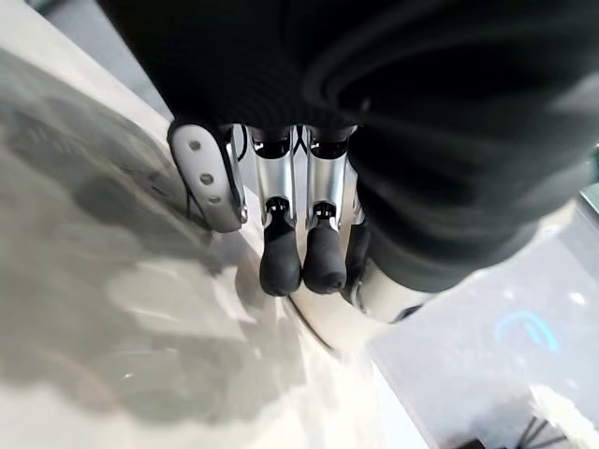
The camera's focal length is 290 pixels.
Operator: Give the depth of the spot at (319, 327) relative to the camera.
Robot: Approximately 203 mm
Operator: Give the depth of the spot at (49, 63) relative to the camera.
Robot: Approximately 136 mm
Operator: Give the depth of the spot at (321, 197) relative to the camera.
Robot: Approximately 141 mm
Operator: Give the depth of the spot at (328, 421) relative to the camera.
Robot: Approximately 143 mm
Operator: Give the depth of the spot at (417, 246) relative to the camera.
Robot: Approximately 84 mm
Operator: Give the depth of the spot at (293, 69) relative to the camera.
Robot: Approximately 62 mm
